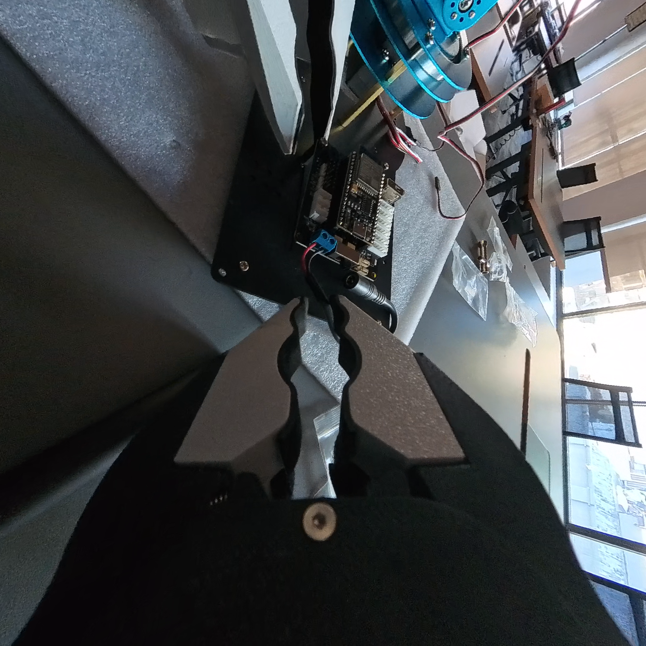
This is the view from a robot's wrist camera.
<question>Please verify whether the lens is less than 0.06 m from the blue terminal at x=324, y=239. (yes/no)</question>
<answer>no</answer>
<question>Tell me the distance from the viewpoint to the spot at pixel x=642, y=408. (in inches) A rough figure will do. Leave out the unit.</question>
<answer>104</answer>
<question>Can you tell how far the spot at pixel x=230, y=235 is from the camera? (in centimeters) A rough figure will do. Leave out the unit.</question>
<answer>14</answer>
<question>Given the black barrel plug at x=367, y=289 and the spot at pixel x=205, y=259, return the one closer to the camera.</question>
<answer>spot at pixel x=205, y=259</answer>
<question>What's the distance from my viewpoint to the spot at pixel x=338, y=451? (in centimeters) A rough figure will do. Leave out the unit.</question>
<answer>17</answer>
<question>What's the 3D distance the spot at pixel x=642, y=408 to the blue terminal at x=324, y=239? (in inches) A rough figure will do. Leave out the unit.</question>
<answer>158</answer>
